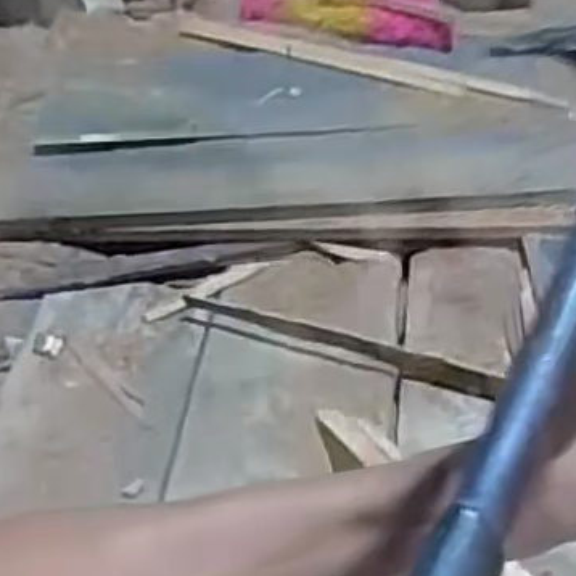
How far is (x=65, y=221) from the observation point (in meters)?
1.086

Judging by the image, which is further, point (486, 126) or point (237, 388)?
point (486, 126)

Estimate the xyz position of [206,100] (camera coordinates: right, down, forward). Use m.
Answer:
(-0.089, -0.211, 1.160)

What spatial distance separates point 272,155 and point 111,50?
0.940ft

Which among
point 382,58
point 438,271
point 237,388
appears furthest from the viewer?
point 382,58

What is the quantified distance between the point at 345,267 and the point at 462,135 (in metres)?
0.180

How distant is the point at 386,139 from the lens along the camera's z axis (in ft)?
3.472

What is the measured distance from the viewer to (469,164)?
0.966 m

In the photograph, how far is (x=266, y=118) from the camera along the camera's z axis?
1129mm

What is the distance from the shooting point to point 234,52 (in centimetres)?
120.8

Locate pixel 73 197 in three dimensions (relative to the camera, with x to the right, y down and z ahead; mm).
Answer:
(-226, -95, 1102)

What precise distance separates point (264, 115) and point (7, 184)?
291 mm

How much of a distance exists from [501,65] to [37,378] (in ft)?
1.934

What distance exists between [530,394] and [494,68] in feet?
2.934

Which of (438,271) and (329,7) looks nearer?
(438,271)

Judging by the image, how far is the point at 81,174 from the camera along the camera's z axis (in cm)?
112.3

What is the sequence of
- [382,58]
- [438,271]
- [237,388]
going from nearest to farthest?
[237,388]
[438,271]
[382,58]

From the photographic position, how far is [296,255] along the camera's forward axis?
102.6 centimetres

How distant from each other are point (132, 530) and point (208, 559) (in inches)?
1.13

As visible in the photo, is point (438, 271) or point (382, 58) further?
point (382, 58)

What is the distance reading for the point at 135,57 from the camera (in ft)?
4.059

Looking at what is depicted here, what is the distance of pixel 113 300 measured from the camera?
3.400 ft

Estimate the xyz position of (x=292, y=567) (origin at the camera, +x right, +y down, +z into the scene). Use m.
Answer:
(0.002, 0.100, 0.352)
